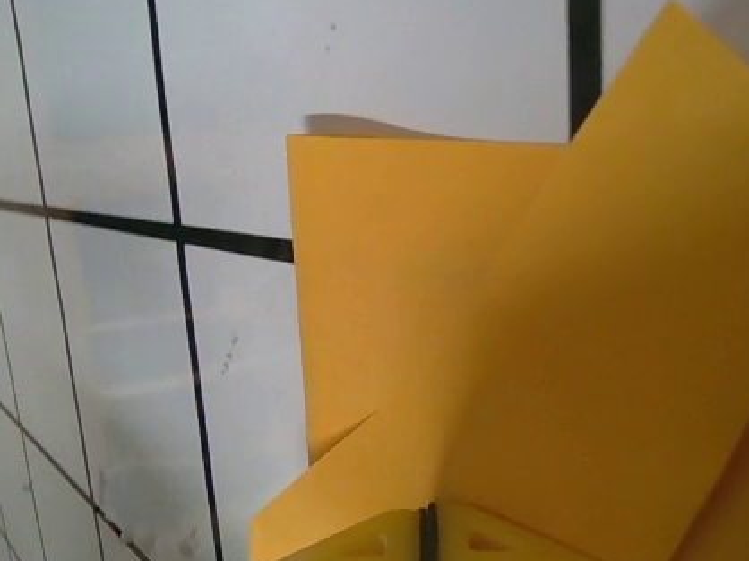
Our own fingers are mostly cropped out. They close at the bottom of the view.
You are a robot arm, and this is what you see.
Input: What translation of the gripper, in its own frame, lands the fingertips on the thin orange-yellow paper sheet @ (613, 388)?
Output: To get to the thin orange-yellow paper sheet @ (613, 388): 18 mm right, 32 mm up and 10 mm back.
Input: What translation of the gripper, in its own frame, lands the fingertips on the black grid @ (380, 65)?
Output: To get to the black grid @ (380, 65): 7 mm left, 57 mm up and 25 mm forward.
